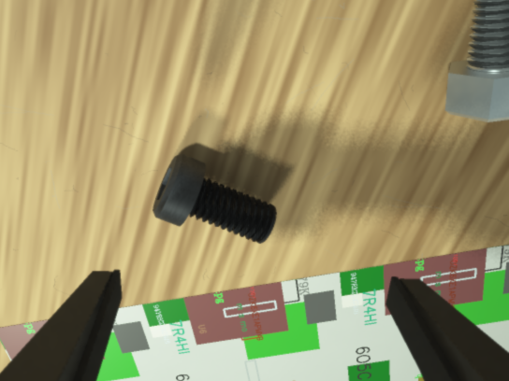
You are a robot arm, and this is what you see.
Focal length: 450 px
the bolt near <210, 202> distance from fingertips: 4.3 cm
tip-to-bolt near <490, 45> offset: right by 7.3 cm, up by 5.8 cm, forward by 4.2 cm
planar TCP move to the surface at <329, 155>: right by 3.3 cm, up by 1.5 cm
